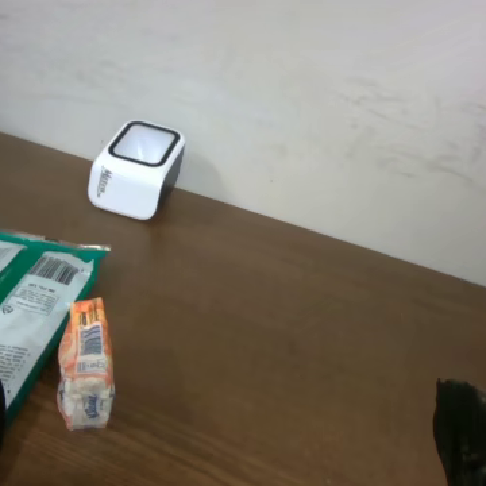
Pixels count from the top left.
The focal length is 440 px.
From the viewpoint of this photo, the orange-red packet at x=85, y=390 is 25.8 centimetres away.
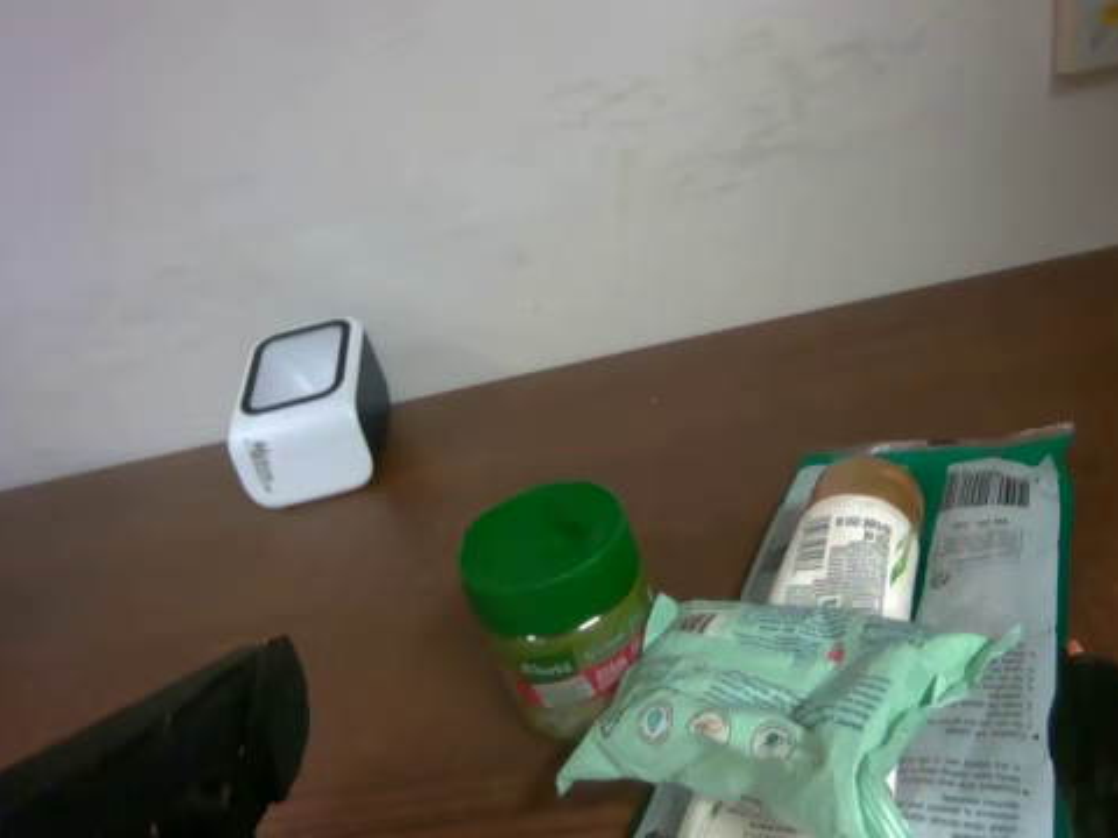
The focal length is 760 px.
From the viewpoint of this photo, the lid at x=550, y=555 is 27.1 centimetres away.
